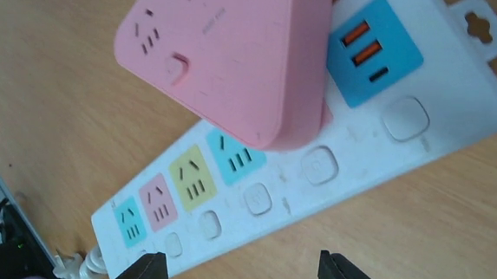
1. Moving rightward in the image from the socket, is the gripper heading toward or away from the pink plug?
Away from
2. Which direction, right or left as seen in the image, should the pink plug be nudged to get it farther from the socket?
Left
3. Cropping away the lower part of the picture bit by bit, which of the socket or the pink plug is the last to remain?
The pink plug
4. Which of the pink plug or the socket would a wiper moving downward from the image's top border reach sooner?
The pink plug
